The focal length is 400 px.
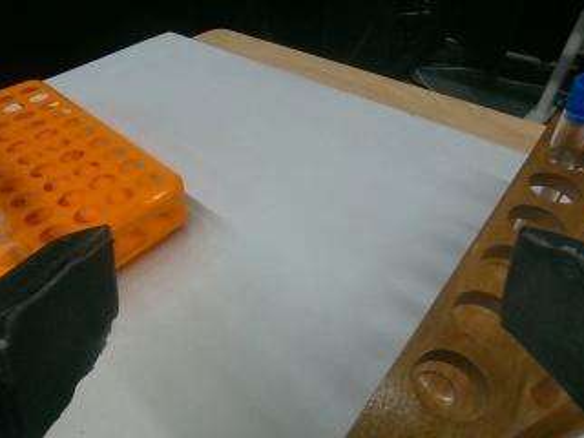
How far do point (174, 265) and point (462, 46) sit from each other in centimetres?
195.4

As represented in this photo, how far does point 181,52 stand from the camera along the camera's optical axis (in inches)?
21.03

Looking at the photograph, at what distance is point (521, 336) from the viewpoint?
84mm

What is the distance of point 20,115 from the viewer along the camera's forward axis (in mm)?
326

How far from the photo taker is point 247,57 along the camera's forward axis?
1.850ft

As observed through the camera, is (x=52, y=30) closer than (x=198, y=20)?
Yes

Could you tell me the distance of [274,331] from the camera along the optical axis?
233 mm

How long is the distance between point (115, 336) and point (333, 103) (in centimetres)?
31.3

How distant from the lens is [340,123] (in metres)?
0.40

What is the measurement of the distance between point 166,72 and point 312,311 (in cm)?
38.3

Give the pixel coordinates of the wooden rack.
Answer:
[500, 302]

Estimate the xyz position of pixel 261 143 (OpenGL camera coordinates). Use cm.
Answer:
(-2.9, 7.1, -37.3)

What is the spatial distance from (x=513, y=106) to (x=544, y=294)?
182.5 cm

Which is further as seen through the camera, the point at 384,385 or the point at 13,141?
the point at 13,141

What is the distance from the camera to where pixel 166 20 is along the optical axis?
1303 mm

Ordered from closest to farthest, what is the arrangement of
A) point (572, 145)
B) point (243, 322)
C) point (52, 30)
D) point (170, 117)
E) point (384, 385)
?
point (384, 385)
point (572, 145)
point (243, 322)
point (170, 117)
point (52, 30)

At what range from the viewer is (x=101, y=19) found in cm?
107.6

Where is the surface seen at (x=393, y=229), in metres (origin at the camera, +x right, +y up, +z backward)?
(0.073, -0.007, -0.293)
